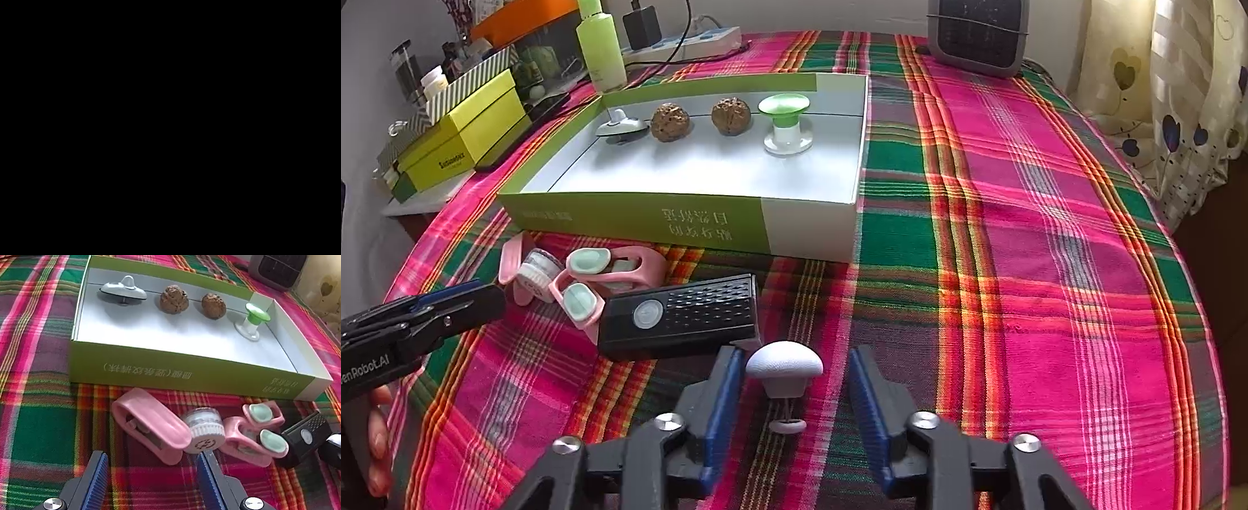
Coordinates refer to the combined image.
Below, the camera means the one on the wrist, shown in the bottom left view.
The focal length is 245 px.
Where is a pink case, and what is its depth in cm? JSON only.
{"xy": [148, 426], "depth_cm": 12.7}
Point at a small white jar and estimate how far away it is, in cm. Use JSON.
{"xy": [205, 430], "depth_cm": 13.2}
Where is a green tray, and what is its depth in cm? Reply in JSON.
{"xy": [192, 368], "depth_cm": 15.8}
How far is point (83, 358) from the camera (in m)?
0.140
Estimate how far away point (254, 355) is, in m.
0.239
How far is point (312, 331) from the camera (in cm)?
36.3
